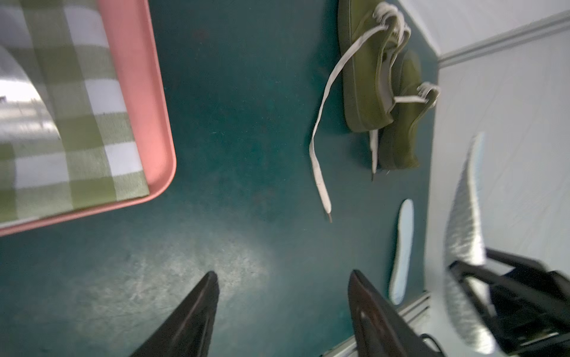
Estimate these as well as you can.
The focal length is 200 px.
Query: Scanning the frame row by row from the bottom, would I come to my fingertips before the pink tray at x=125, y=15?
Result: yes
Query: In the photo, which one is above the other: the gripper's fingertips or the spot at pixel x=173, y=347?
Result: the gripper's fingertips
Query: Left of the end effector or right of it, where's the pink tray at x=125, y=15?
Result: left
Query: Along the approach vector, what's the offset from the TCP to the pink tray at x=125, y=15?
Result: 0.153 metres
